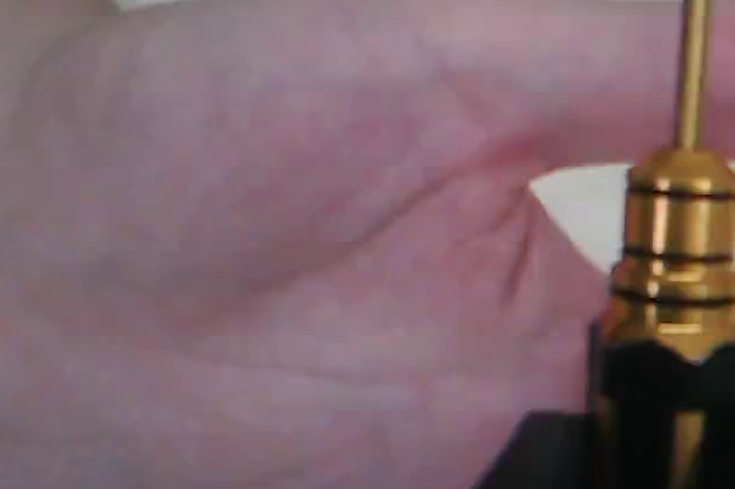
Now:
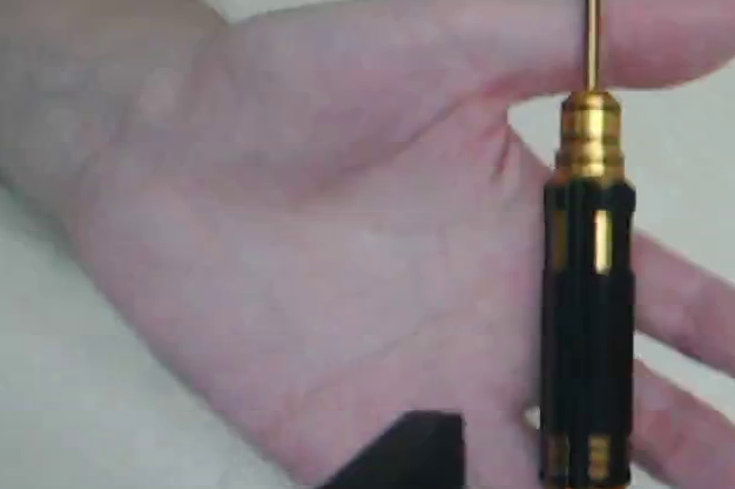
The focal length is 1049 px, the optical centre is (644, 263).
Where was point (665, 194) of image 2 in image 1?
hidden
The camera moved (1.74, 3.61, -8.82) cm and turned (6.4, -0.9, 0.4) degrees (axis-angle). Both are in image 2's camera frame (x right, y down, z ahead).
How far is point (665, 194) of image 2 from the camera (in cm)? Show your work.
Match in image 1: hidden, so can't triangulate
Estimated depth ≈ 37.1 cm
